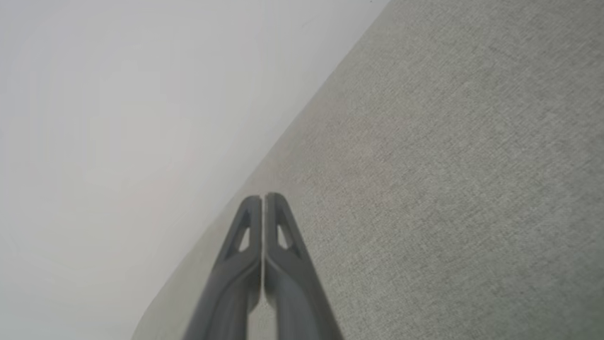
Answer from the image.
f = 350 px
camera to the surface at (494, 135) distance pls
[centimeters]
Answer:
Somewhere near 19.2 cm.
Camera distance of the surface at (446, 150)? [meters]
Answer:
It's roughly 0.212 m from the lens.
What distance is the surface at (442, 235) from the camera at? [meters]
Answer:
Roughly 0.193 m.
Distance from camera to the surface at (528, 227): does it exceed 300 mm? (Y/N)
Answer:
N
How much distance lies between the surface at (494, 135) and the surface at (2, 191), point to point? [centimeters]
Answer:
~67.6 cm
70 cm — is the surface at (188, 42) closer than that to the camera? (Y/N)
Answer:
Y
